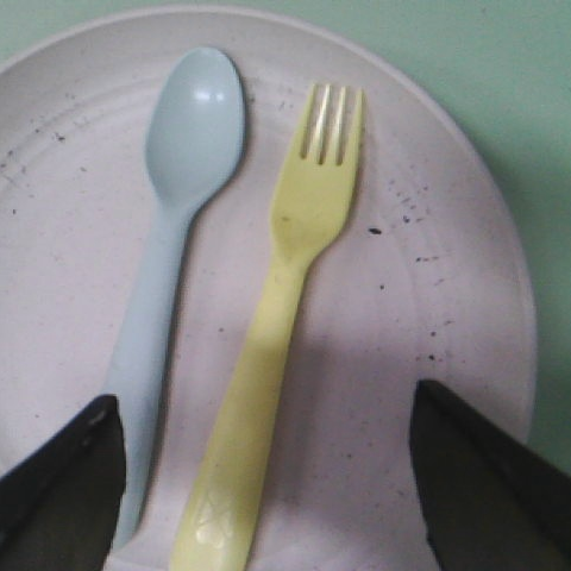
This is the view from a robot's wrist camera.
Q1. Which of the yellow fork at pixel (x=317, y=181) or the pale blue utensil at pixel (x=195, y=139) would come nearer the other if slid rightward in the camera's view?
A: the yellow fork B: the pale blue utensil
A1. B

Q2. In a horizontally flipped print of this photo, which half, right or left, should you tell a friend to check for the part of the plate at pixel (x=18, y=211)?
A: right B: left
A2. A

